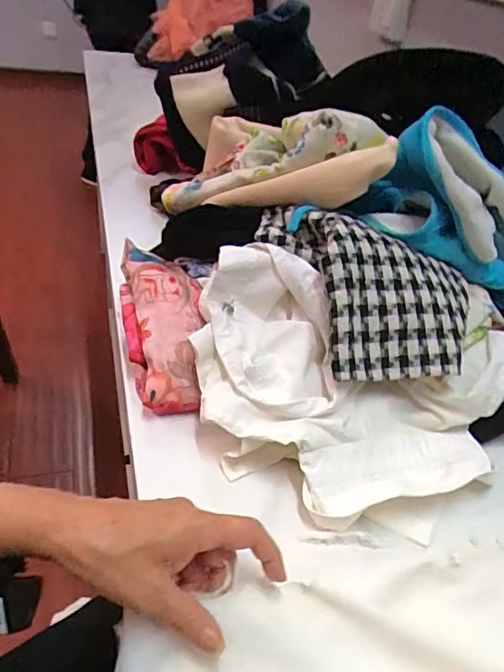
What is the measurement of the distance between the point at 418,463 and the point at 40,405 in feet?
3.828

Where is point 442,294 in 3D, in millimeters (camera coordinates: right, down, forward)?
(178, -39, 485)

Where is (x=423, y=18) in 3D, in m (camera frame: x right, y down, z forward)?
(0.275, -0.508, 0.833)

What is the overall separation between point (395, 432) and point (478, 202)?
0.235 meters

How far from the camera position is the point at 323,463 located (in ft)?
1.389

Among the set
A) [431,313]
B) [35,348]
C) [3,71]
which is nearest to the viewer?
[431,313]

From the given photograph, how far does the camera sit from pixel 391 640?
34.7cm

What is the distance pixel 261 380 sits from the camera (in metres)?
0.455

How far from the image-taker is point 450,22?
32.85 inches

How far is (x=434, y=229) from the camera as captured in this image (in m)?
0.510

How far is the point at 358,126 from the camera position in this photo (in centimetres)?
51.7

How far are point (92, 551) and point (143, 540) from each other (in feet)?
0.093

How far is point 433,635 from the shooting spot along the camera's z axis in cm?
35.1

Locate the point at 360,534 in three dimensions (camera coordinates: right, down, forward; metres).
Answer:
(0.085, 0.156, 0.408)

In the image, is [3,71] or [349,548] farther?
[3,71]

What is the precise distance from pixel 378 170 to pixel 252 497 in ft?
1.048

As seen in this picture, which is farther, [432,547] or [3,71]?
[3,71]

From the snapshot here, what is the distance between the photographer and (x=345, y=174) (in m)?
0.515

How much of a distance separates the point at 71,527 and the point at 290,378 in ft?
0.725

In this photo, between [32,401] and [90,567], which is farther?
[32,401]

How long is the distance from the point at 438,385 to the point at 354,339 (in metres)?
0.105

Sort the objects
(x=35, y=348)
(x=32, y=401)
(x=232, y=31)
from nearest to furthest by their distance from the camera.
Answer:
(x=232, y=31) → (x=32, y=401) → (x=35, y=348)

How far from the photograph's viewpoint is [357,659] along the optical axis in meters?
0.338
